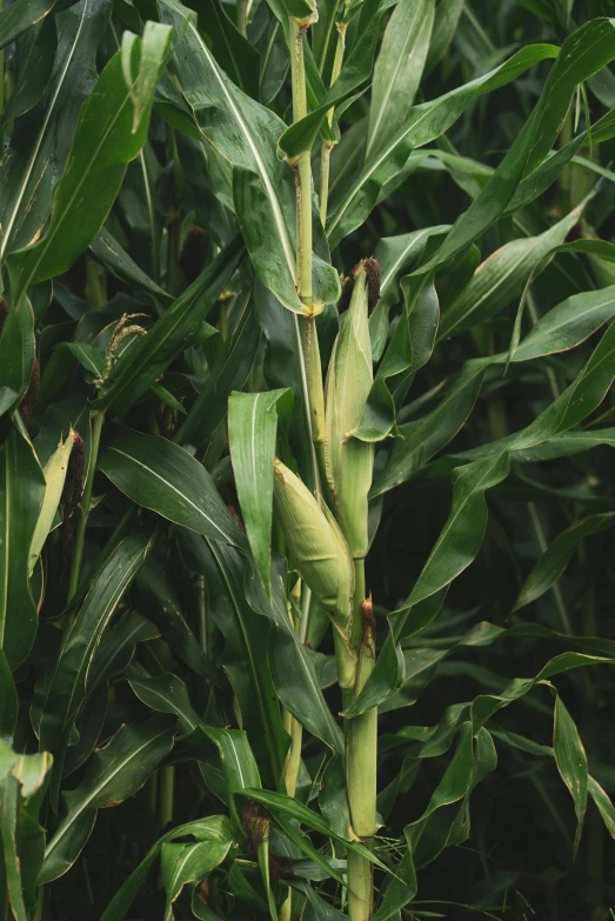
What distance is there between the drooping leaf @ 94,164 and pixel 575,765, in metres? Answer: approximately 0.747m
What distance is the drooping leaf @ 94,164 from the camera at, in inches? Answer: approximately 45.7in
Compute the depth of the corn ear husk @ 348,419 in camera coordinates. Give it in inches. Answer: approximately 51.8in
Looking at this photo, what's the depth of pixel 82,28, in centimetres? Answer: approximately 143.7cm
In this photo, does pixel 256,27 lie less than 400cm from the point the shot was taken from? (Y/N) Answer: Y
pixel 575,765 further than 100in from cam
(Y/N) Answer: N
